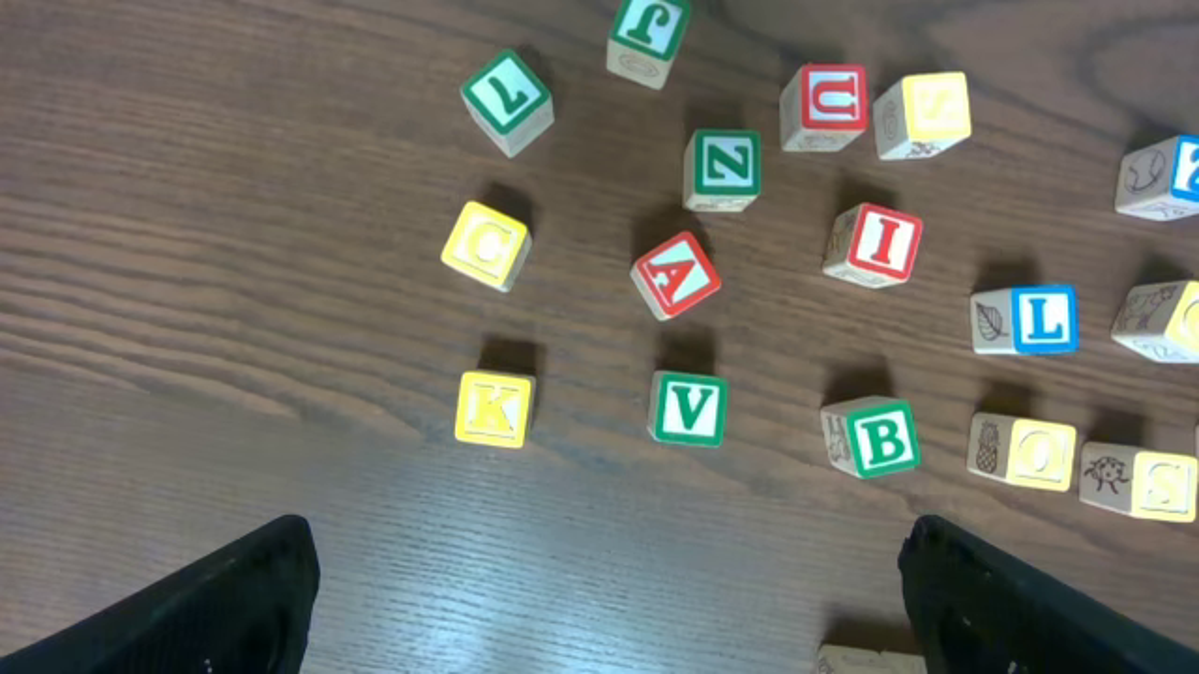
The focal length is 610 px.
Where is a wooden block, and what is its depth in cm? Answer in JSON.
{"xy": [1158, 169], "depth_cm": 28.6}
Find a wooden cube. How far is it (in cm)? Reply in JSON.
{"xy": [1154, 328], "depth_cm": 28.2}
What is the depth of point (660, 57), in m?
0.27
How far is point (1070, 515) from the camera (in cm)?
30.2
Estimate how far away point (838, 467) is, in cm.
29.1
